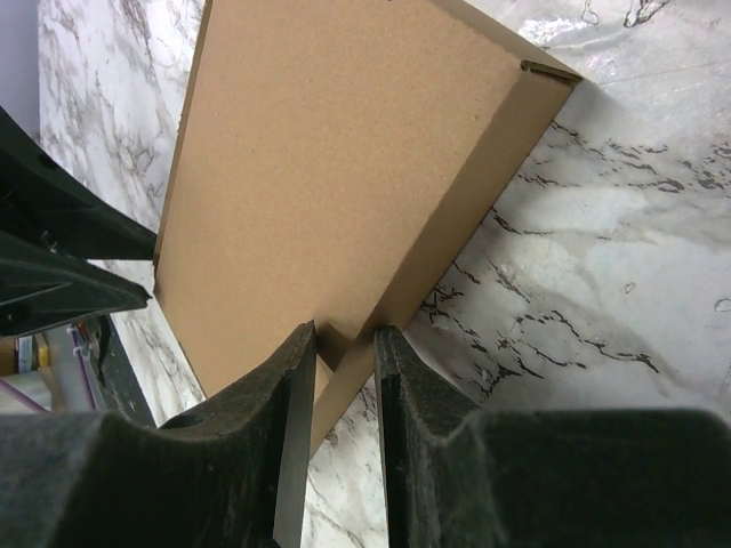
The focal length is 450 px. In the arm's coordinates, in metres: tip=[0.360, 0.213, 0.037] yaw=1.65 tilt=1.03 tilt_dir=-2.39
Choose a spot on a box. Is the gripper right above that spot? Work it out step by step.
Box: at (356, 131)
Spot straight below the gripper: (347, 331)
Error right in the image ≈ 0.015 m
Error up in the image ≈ 0.061 m
Image right, in the arm's axes = (cos(yaw), sin(yaw)) = (cos(1.65), sin(1.65)) = (-0.079, 0.997)
Image up, in the arm's axes = (-sin(yaw), cos(yaw)) = (-0.997, -0.079)
Move = error right · image right + error up · image up = 0.015 · (-0.079, 0.997) + 0.061 · (-0.997, -0.079) = (-0.062, 0.010) m
New position = tip + move = (0.360, 0.213) + (-0.062, 0.010) = (0.298, 0.223) m
Distance to move = √((-0.062)² + 0.010²) = 0.063 m
Lined up (within 0.02 m)? 0.063 ≥ 0.02, so no
